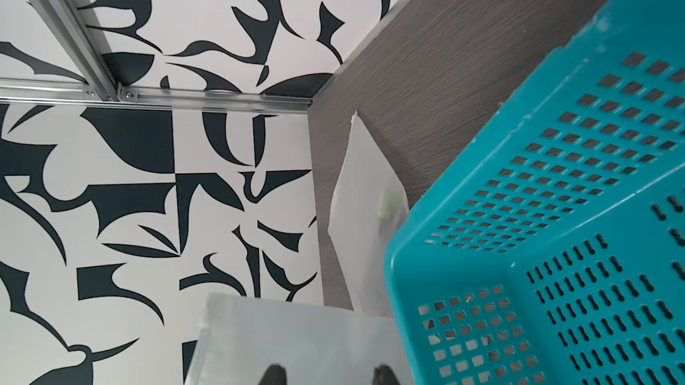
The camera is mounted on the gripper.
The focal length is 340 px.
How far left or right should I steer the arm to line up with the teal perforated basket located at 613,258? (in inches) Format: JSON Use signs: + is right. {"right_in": 7.2}
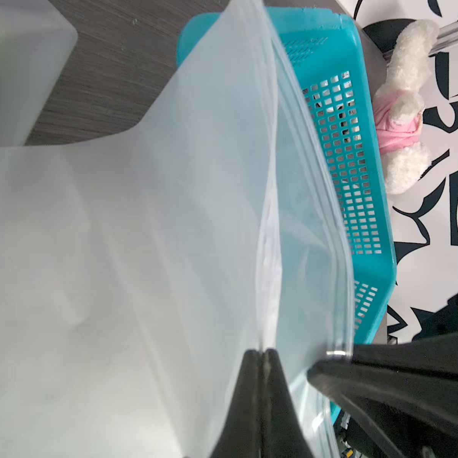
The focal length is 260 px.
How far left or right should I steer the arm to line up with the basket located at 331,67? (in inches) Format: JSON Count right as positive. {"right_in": 3.6}
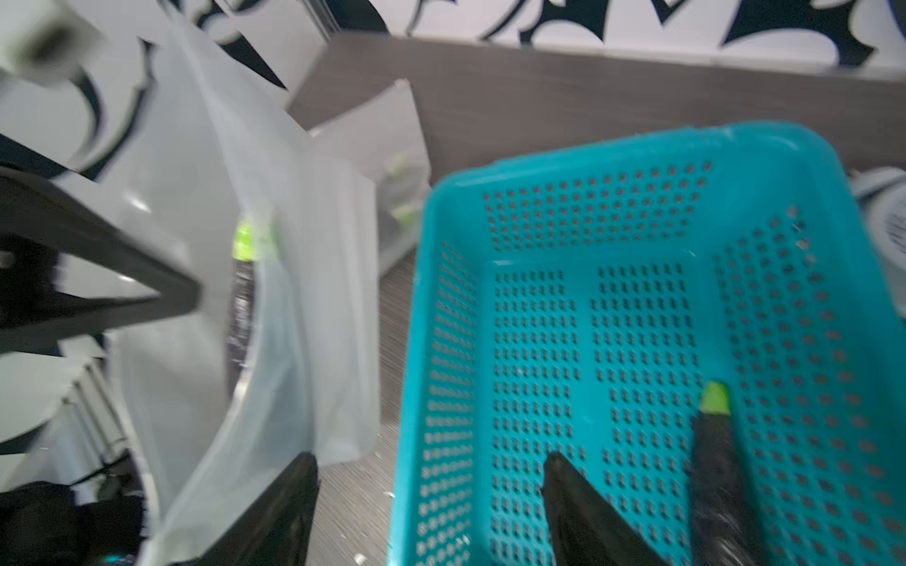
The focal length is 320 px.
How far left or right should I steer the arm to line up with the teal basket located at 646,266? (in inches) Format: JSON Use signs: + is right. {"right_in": 7.8}
